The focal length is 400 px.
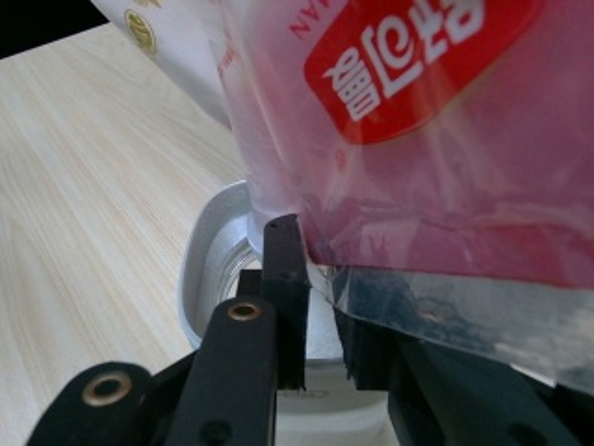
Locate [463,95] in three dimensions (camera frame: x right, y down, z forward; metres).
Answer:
(0.020, -0.015, 0.048)

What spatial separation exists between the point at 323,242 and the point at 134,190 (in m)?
0.26

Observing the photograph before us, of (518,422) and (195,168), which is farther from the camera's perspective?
(195,168)

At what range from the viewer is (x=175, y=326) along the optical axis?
0.753 feet

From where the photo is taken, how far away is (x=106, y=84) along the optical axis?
0.42 meters

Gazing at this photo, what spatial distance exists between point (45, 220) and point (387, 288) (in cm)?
29.6

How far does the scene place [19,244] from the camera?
0.28 metres

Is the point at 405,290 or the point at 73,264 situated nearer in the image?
the point at 405,290

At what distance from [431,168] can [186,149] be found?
1.012 feet

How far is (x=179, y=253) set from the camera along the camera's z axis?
26.4 cm

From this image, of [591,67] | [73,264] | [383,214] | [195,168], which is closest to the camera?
[591,67]

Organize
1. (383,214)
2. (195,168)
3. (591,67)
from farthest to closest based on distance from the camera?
1. (195,168)
2. (383,214)
3. (591,67)

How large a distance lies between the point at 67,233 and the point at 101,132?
0.12 metres

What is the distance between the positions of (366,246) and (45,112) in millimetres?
427

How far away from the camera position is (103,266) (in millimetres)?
259

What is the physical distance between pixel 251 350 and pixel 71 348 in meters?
0.21

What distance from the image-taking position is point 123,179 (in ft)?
1.04

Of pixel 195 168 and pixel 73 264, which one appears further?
pixel 195 168

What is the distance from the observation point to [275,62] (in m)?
0.07

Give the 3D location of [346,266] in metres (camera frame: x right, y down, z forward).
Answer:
(0.010, 0.009, 0.082)

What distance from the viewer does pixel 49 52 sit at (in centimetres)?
48.1

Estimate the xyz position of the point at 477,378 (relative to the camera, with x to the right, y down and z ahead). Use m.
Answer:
(0.027, 0.023, 0.061)

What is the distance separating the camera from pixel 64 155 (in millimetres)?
341
